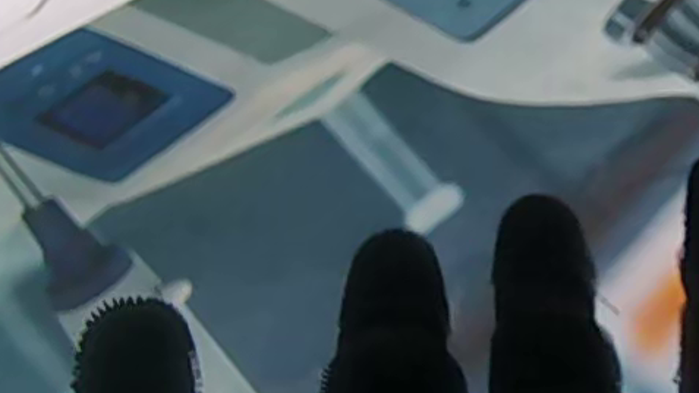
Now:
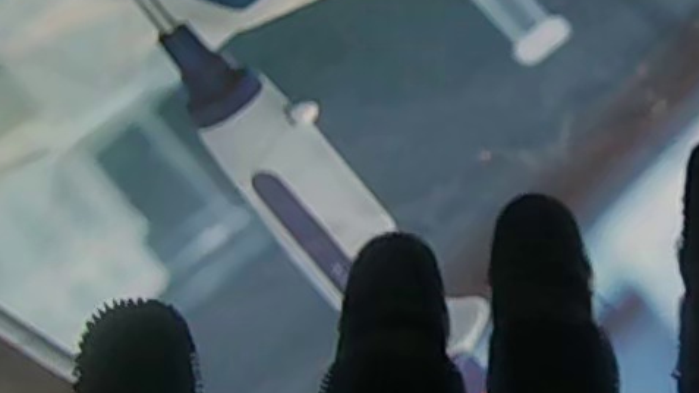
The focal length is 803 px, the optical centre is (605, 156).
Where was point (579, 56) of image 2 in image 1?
[471, 224]
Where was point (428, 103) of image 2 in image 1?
[311, 276]
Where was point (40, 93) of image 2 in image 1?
out of view
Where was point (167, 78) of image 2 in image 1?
[28, 258]
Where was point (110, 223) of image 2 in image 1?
out of view
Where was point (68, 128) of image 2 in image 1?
out of view
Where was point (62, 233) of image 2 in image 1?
out of view
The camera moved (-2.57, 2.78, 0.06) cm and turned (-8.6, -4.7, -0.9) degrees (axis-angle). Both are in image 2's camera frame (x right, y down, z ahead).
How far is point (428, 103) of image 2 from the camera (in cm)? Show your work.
Same point in image 1: (311, 276)
Lens distortion: small
Without the rotation = (311, 276) rotated by (8.6, 4.7, 0.9) degrees = (386, 149)
Disparity in y = 149 − 103 = 46 px
Pixels from centre = 149 − 156 = -7 px
Depth = (focal length × move down − pixels from centre × move ahead) ÷ disparity = (803 × 2.78 − (-7) × 0.06) ÷ 46 = (2232.34 − (-0.42)) ÷ 46 = 2232.76 ÷ 46 = 48.5 cm
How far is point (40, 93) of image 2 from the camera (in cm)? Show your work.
Same point in image 1: out of view, so can't triangulate
Depth by eye ≈ 43.3 cm
